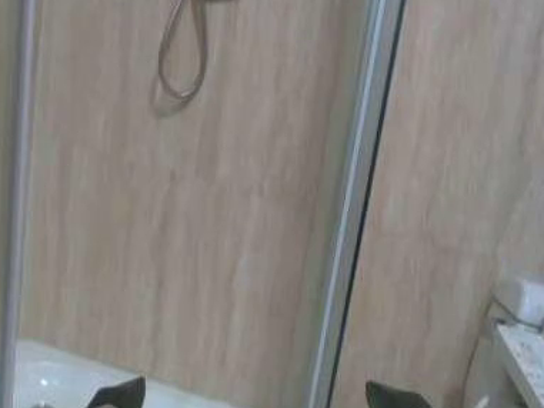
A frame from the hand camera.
How far away from the viewer does the point at 202,22 sit (m)? Format: JSON Answer: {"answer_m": 1.20}
Range to the point at 56,161 (m)? Format: JSON Answer: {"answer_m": 1.24}
Taking 3 meters as the threshold, is the point at 304,103 beyond it from the camera? Format: JSON Answer: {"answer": false}
How far away does the point at 529,13 sit from the point where this was shot (m)? Format: JSON Answer: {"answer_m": 1.18}
What is the distance between the camera and the point at 273,23 (m)? Format: JSON Answer: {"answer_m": 1.20}
Work out how far the point at 273,383 is from the camera's viewpoint. [m] Format: JSON Answer: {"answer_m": 1.25}
